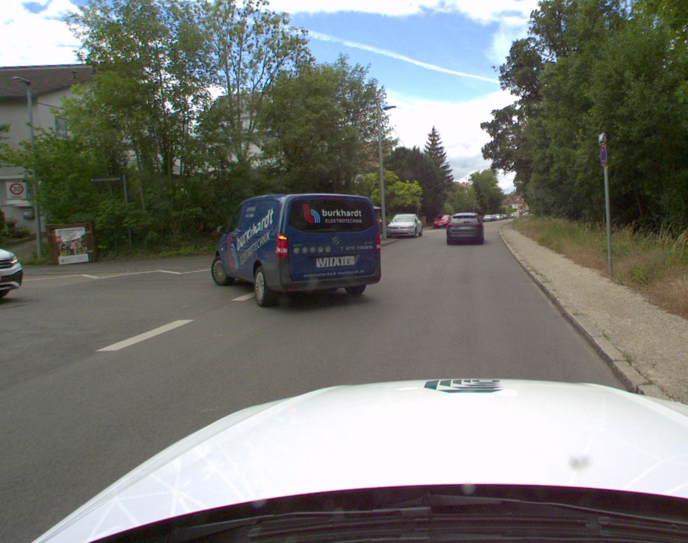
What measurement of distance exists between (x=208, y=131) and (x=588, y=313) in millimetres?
15702

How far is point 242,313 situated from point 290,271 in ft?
3.67

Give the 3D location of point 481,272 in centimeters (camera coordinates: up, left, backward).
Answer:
(-8, -339, -1098)

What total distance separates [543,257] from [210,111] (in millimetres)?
12562

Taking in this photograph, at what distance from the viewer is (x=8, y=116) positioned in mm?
22602

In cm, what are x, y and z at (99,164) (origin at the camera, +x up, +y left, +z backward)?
(415, 892, -1984)

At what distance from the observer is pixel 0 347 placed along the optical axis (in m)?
6.97

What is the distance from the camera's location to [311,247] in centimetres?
744

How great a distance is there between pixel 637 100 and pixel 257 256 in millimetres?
10600

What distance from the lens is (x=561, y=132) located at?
57.2 feet

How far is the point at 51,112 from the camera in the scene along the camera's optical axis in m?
22.9

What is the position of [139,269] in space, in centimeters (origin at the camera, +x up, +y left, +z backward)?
(20, 605, -1639)

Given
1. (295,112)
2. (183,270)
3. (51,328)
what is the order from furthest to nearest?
(295,112) → (183,270) → (51,328)

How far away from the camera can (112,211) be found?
18026mm

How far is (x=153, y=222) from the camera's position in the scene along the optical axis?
740 inches

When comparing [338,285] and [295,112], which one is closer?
[338,285]

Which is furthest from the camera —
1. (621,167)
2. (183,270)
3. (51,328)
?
(183,270)

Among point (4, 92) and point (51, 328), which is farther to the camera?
point (4, 92)

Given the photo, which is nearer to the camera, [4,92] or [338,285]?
[338,285]

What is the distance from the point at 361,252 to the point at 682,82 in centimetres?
557

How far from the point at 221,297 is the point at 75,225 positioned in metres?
11.0

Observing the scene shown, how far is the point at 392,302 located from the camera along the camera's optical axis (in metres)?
8.05

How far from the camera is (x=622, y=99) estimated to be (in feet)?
38.8
